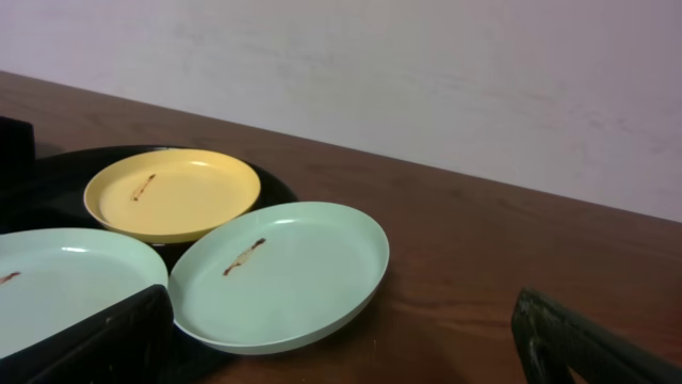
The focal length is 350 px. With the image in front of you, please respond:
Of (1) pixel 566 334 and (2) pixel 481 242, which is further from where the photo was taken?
(2) pixel 481 242

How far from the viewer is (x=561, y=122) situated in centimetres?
53.6

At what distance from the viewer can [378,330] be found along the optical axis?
298 millimetres

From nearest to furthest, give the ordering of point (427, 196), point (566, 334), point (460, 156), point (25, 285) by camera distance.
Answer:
point (566, 334) < point (25, 285) < point (427, 196) < point (460, 156)

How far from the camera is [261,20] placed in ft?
1.90

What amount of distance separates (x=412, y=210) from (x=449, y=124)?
0.19 meters

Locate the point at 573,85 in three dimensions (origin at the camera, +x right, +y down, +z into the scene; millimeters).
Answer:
(351, -156, 509)

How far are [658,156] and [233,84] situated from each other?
70.9 cm

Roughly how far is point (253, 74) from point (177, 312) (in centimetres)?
47.3

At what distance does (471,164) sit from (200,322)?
0.50 meters

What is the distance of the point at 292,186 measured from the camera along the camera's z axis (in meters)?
0.48

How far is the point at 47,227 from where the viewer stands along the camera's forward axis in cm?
33.8

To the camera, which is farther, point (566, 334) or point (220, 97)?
point (220, 97)

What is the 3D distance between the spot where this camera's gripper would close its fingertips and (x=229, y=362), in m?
0.20

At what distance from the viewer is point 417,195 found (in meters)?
0.51

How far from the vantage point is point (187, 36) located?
62.1 centimetres

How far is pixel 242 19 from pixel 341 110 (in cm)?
22.6

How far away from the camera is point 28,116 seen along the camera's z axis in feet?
1.73

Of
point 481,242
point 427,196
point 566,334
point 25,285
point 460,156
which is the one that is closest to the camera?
point 566,334

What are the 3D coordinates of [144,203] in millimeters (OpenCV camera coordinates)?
(-218, 14, 387)

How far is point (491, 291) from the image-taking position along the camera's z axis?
0.36 meters

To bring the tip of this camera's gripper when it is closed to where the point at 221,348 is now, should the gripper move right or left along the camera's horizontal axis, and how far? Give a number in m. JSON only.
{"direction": "left", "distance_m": 0.075}

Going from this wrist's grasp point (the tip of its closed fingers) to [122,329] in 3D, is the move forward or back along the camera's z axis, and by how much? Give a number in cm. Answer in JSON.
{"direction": "back", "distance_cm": 2.6}

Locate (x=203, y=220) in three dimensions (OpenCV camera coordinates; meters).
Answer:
(-0.147, 0.032, 0.377)

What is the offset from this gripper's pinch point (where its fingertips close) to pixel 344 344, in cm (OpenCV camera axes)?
(0.6, 9.0, 18.6)

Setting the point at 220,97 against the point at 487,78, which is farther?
the point at 220,97

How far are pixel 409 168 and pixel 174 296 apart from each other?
0.42m
